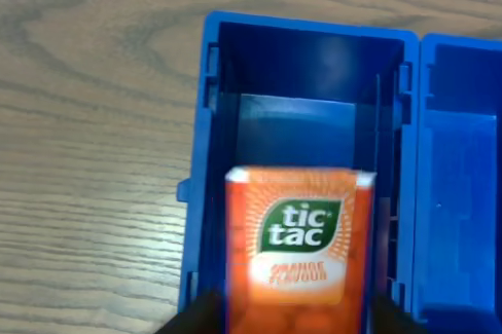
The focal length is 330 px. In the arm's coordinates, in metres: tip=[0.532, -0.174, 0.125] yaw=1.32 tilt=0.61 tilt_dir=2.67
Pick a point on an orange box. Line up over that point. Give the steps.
Orange box: pixel (300, 247)
Going straight down, the gripper lands at: (288, 309)
Error right in the picture ≈ 0.001 m
Error up in the picture ≈ 0.018 m
Picture right, in the arm's axes = (cos(yaw), sin(yaw)) = (cos(1.32), sin(1.32)) = (0.248, 0.969)
Picture up, in the arm's axes = (-sin(yaw), cos(yaw)) = (-0.969, 0.248)
Move = error right · picture right + error up · picture up = 0.001 · (0.248, 0.969) + 0.018 · (-0.969, 0.248) = (-0.017, 0.005) m
Goal = tip + move = (0.532, -0.174) + (-0.017, 0.005) = (0.515, -0.169) m
Distance to move = √((-0.017)² + 0.005²) = 0.018 m
Lined up to begin with (within 0.02 m)? 0.018 < 0.02, so yes
